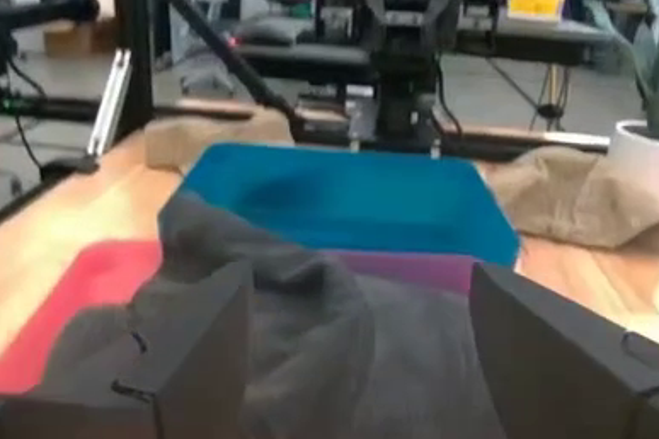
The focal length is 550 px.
Please estimate the fingertips' distance from the dark hat at 285,341.
(1) 144 mm
(2) 71 mm
1
